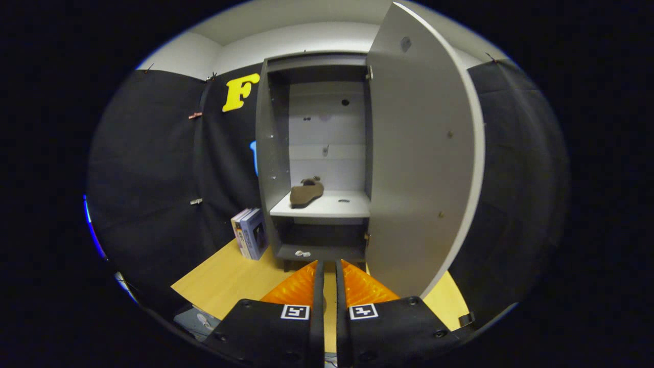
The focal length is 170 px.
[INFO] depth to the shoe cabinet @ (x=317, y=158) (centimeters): 74.3
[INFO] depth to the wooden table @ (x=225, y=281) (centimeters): 49.9
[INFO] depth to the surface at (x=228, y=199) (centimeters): 88.7
